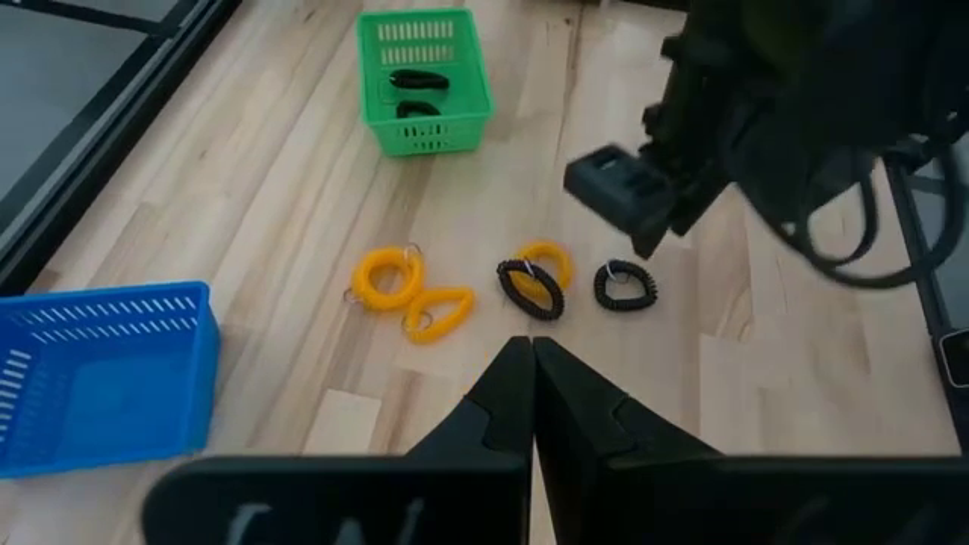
1. If the arm must stay on the far side of the black spring keychain at (x=616, y=267) from the orange keychain at (x=439, y=295), which side of the black spring keychain at (x=616, y=267) should it be on, right or left?
right
2. To stop the black spring keychain at (x=616, y=267) from being pushed sideways into the orange keychain at (x=439, y=295), which side of the black spring keychain at (x=616, y=267) should a stopper go on, left or right, as the camera sees it?
left
